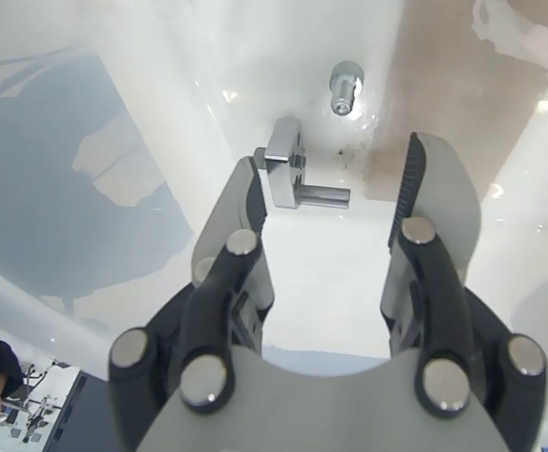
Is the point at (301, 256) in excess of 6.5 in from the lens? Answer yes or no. Yes.
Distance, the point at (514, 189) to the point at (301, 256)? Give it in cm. It's about 14.0 cm.
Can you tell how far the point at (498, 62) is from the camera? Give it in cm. That's 9.8 cm.
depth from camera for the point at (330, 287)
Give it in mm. Maybe 275 mm.
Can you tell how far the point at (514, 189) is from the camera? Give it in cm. I'd say 14.9 cm.
